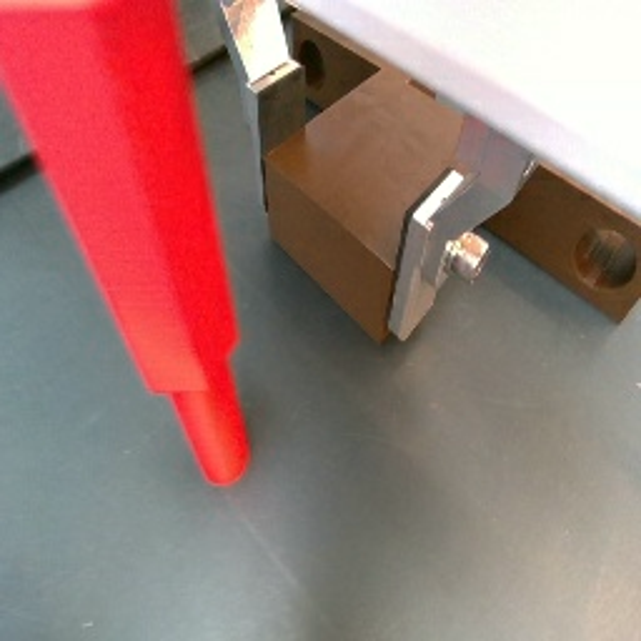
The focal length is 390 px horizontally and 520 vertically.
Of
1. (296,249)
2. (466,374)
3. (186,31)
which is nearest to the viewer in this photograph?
(466,374)

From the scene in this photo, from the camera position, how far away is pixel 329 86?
23.4 cm

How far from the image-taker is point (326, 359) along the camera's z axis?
0.139 metres

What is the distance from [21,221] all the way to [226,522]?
14.3cm

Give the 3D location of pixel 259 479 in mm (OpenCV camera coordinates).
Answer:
(-16, 35, 119)

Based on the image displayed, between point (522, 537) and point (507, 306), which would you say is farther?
point (507, 306)

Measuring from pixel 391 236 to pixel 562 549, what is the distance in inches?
3.50

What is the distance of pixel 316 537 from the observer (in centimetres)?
11.1

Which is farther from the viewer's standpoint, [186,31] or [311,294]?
[186,31]

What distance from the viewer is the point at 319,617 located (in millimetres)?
101

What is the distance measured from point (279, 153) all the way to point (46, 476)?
0.120 metres

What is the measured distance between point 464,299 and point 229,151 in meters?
0.124

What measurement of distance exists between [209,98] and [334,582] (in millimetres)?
197

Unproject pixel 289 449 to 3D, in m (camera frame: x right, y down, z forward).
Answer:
(-0.007, 0.030, 0.123)

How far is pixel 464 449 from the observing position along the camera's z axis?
0.123m

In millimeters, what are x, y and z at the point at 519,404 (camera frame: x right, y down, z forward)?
(69, 20, 131)

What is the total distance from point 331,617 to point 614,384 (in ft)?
0.369

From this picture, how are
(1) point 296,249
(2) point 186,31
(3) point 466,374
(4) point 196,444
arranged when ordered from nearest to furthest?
(4) point 196,444, (3) point 466,374, (1) point 296,249, (2) point 186,31

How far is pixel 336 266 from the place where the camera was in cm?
15.7

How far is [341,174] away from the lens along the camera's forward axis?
16.0 centimetres

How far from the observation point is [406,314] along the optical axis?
0.452ft

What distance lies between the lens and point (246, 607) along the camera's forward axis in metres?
0.102

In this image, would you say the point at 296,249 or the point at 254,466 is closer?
the point at 254,466
